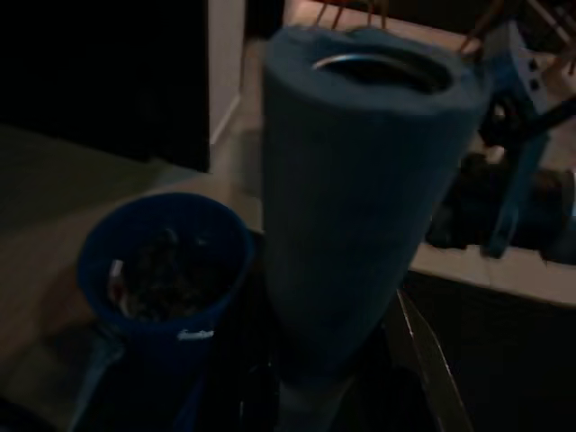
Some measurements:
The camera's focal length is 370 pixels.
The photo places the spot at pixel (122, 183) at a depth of 93.7 cm.
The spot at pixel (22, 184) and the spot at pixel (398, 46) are 106.8 cm apart.
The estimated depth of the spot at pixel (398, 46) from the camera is 6.5 cm.
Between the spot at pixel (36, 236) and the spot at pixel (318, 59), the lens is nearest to the spot at pixel (318, 59).
